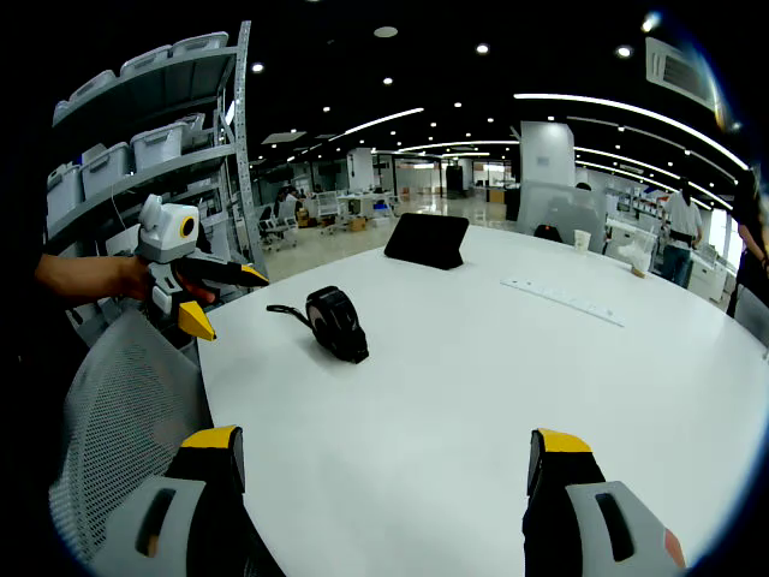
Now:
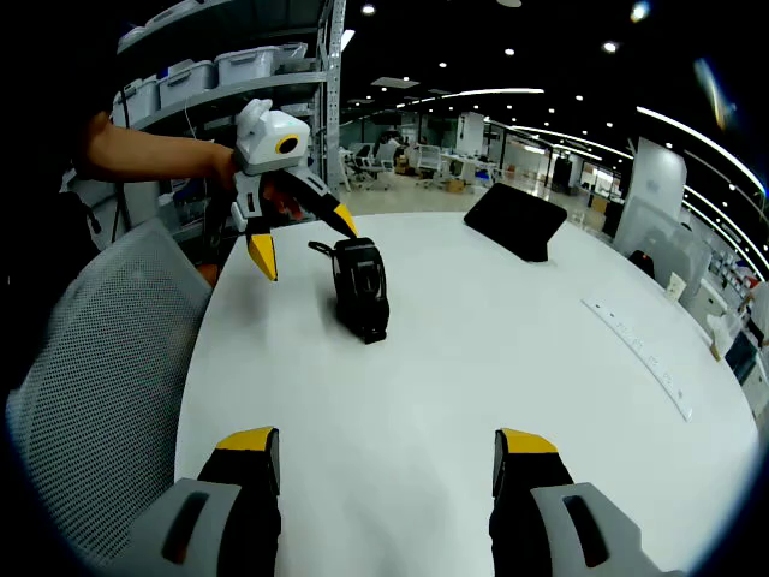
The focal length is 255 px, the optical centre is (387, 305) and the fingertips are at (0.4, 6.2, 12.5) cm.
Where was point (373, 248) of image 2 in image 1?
[339, 291]
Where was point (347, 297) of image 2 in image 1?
[333, 332]
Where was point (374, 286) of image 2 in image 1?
[352, 318]
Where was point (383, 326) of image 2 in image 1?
[365, 347]
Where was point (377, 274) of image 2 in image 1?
[351, 309]
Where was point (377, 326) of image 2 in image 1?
[361, 347]
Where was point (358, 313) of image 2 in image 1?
[346, 340]
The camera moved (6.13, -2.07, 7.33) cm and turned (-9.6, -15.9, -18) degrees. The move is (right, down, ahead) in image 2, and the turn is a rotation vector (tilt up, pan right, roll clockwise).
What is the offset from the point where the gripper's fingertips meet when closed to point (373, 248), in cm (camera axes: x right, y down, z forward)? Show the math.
Same point in image 1: (339, 291)
Lens distortion: small
Corrected for the turn = (339, 291) rotated by (9.6, 15.9, 18) degrees = (423, 245)
Shift in x = 423 - 373 = 50 px
Pixels from centre = 423 - 387 = 36 px
Depth = (focal length * move right - pixels from centre * move ahead) / shift = (255 * 6.13 - 36 * 7.33) / 50 = (1563.15 - 263.88) / 50 = 1299.27 / 50 = 26.0 cm
Right of the camera: about -1.5 cm
Down from the camera: about -6.0 cm
From the fingertips = (right, down, depth) - fingertips = (-1.5, -6.0, 26.0) - (0.4, 6.2, 12.5) = (-1.9, -12.2, 13.5) cm
Between the fingers? no
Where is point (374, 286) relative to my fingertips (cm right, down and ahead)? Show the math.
Same point in image 1: (352, 318)
Lens distortion: small
Corrected for the turn = (352, 318) rotated by (9.6, 15.9, 18) degrees = (427, 275)
Shift in x = 427 - 374 = 53 px
Pixels from centre = 427 - 387 = 40 px
Depth = (focal length * move right - pixels from centre * move ahead) / shift = (255 * 6.13 - 40 * 7.33) / 53 = (1563.15 - 293.2) / 53 = 1269.95 / 53 = 24.0 cm
Right of the camera = (x - centre x) * depth / focal length = (374 - 387) * 24.0 / 255 = -1.2 cm
Down from the camera = (y - centre y) * depth / focal length = (286 - 305) * 24.0 / 255 = -1.8 cm
From the fingertips = (right, down, depth) - fingertips = (-1.2, -1.8, 24.0) - (0.4, 6.2, 12.5) = (-1.6, -8.0, 11.5) cm
Between the fingers? no
